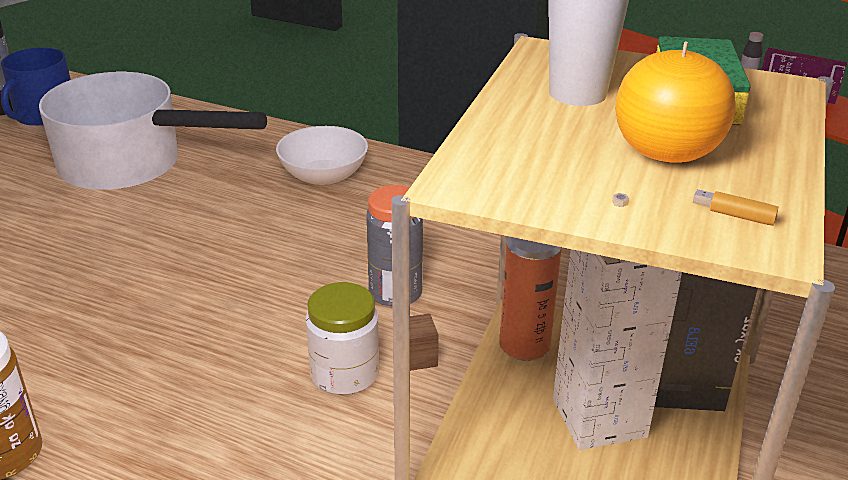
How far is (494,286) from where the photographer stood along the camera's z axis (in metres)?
1.065

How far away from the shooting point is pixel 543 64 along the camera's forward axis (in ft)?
2.650

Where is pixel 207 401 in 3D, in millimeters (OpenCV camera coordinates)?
(-212, 158, 907)

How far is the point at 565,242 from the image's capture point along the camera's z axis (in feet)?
1.944

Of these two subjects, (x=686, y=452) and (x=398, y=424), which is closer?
(x=398, y=424)

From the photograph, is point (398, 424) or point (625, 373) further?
point (625, 373)

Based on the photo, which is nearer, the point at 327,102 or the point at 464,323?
the point at 464,323

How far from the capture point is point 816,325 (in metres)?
0.555

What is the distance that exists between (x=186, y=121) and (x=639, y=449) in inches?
27.59

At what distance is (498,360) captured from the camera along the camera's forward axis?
944 millimetres

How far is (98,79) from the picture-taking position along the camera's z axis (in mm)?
1314

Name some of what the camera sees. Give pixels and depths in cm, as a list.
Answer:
- box (612, 347): 77.9 cm
- jar (342, 338): 87.0 cm

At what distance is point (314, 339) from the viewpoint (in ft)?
2.894

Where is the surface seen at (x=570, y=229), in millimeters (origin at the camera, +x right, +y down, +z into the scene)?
(94, -7, 593)

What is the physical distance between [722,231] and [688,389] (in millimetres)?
323

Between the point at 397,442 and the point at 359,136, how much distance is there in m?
0.618

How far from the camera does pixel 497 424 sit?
87.0 cm

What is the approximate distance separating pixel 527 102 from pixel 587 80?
2.00 inches
